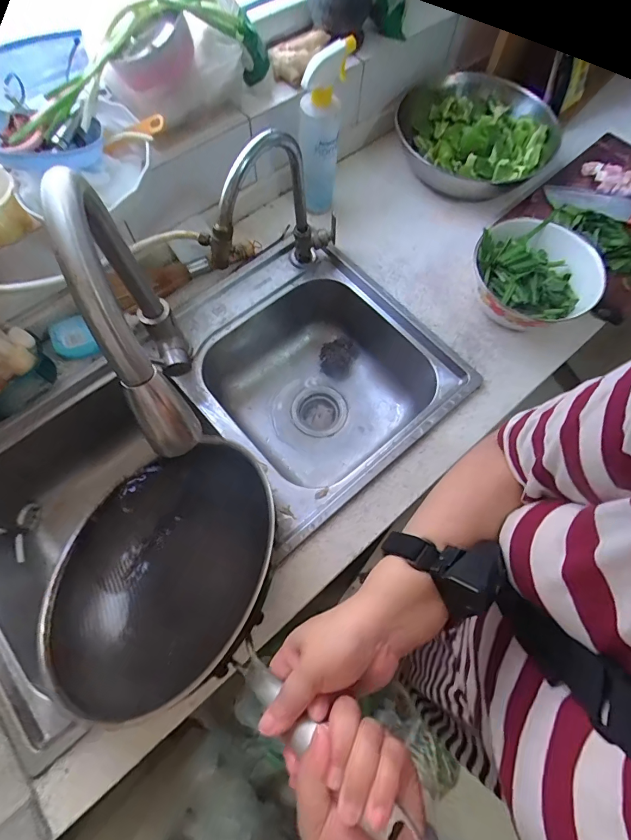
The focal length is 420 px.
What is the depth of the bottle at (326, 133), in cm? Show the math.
Endpoints: (339, 38), (313, 215)
Actual size ≈ 29.9 cm
Size in pixels = √((339 - 313)² + (215 - 38)²) = 179 px
Depth = focal length · actual size / size in pixels = 420 · 29.9 / 179 = 70.2 cm
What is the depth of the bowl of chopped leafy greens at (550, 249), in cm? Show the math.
Endpoints: (476, 273), (606, 273)
Actual size ≈ 21.8 cm
Size in pixels = 606 - 476 = 130 px
Depth = focal length · actual size / size in pixels = 420 · 21.8 / 130 = 70.4 cm
